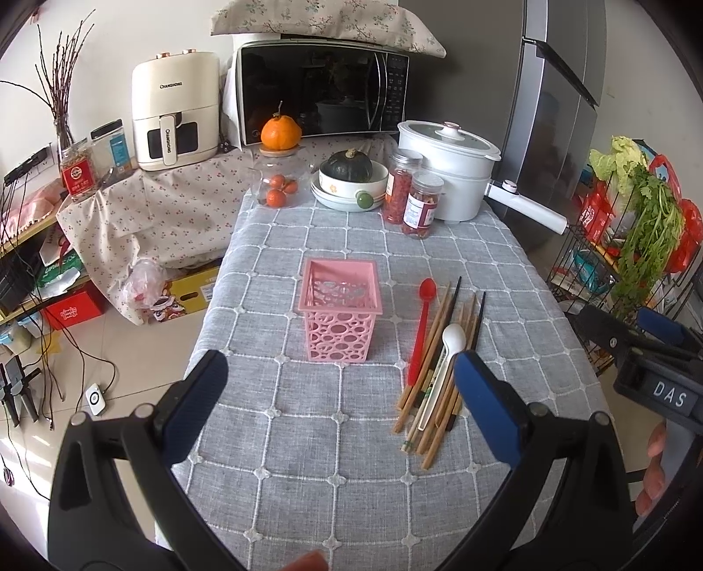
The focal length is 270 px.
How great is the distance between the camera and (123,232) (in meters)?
0.506

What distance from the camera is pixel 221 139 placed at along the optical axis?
1.954 ft

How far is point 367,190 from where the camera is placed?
51.0cm

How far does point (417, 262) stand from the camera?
453 millimetres

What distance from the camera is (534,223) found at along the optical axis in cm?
87.3

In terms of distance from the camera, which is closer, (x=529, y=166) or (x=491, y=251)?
(x=491, y=251)

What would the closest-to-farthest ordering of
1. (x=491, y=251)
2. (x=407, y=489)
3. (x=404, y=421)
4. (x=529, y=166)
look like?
(x=407, y=489) < (x=404, y=421) < (x=491, y=251) < (x=529, y=166)

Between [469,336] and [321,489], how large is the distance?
0.270 m

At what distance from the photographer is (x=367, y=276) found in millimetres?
304

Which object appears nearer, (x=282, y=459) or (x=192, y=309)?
(x=282, y=459)

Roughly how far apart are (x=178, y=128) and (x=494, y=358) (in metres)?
0.752

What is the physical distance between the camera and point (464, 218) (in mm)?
542

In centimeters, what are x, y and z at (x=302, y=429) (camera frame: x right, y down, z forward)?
(-3.8, 15.7, 24.5)

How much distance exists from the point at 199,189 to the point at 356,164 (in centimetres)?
39.0

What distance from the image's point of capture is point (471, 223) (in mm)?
559

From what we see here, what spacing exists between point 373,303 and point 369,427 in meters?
0.132

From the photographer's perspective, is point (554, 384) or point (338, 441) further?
point (554, 384)

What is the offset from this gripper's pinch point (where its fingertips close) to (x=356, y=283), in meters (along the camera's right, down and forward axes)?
(0.020, -0.026, 0.182)

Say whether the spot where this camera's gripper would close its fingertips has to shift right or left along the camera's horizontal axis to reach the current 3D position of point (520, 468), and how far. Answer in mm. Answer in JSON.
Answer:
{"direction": "right", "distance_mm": 46}

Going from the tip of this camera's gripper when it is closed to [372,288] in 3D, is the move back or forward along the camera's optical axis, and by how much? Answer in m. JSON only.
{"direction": "forward", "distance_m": 0.147}

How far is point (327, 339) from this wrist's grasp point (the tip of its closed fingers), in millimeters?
152

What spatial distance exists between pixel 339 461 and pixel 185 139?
679 mm

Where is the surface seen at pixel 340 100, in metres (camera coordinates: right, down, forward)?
(0.002, -0.438, 0.571)

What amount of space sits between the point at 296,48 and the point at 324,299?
1.782ft

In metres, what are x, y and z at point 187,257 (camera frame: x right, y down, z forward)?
(-0.395, -0.050, 0.624)

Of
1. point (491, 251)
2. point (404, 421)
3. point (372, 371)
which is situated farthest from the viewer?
point (491, 251)

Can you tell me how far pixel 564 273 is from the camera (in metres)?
0.505
